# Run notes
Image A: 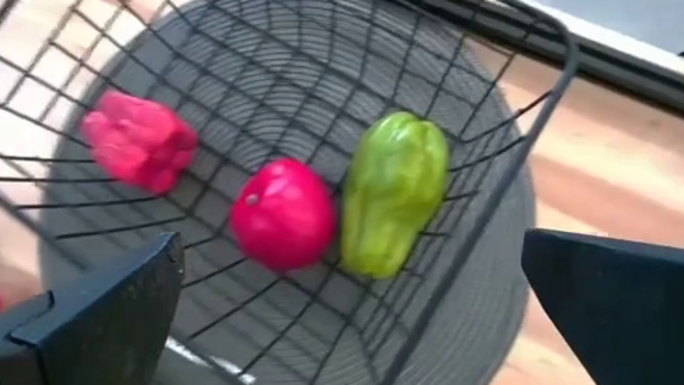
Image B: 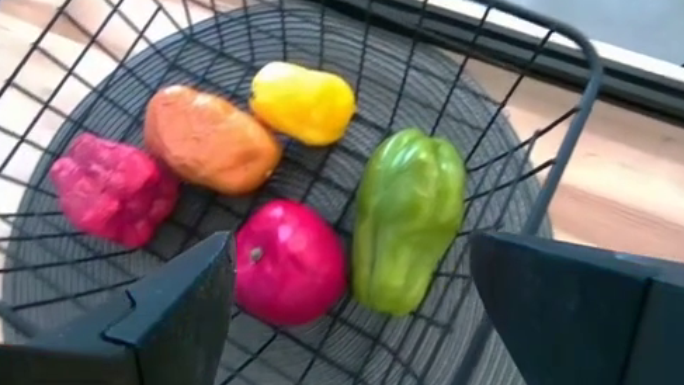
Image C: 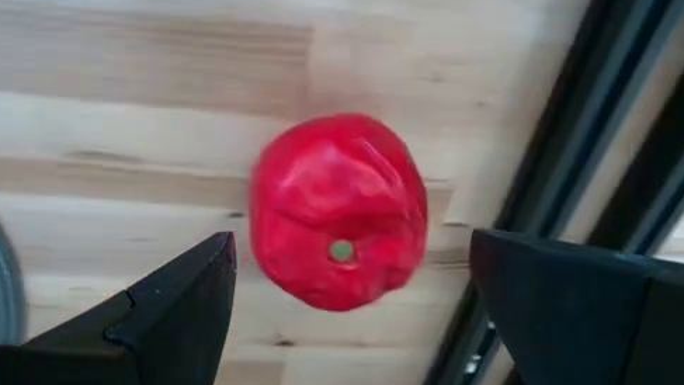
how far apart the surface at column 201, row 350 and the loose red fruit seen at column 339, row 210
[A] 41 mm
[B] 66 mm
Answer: [B] 66 mm
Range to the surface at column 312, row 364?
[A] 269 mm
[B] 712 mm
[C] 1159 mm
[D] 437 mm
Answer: [A] 269 mm
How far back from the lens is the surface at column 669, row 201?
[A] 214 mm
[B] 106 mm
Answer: [A] 214 mm
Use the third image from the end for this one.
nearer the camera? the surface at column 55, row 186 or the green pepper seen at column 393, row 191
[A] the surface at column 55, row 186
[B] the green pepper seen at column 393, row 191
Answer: [B] the green pepper seen at column 393, row 191
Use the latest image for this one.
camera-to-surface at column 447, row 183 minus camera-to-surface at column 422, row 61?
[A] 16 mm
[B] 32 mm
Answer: [B] 32 mm
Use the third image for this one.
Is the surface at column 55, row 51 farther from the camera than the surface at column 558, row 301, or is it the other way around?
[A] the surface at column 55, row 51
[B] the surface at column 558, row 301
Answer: [A] the surface at column 55, row 51
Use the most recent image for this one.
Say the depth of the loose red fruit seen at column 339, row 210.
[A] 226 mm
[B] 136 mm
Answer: [B] 136 mm
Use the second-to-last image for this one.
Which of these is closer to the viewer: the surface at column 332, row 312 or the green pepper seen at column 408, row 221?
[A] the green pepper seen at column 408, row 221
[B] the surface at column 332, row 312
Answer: [A] the green pepper seen at column 408, row 221
